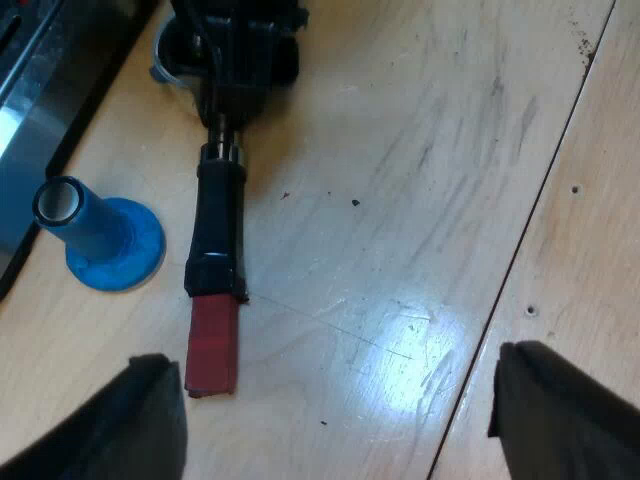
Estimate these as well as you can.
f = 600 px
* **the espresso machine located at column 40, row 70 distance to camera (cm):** 30.3
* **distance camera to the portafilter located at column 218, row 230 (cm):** 30.5
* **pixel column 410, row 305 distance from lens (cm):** 31.5
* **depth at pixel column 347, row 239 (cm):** 32.6
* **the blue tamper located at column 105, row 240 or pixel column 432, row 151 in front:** blue tamper located at column 105, row 240
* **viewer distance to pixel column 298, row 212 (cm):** 33.2
